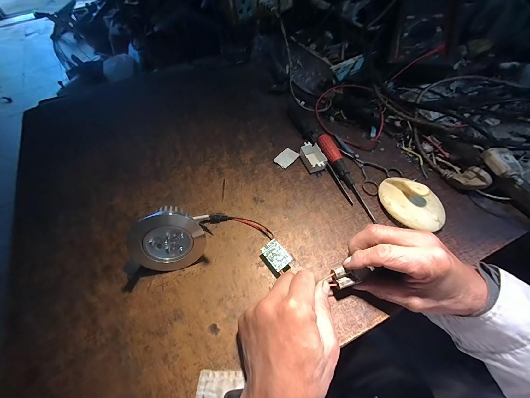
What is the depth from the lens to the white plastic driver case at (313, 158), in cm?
37.5
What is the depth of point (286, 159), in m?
0.384
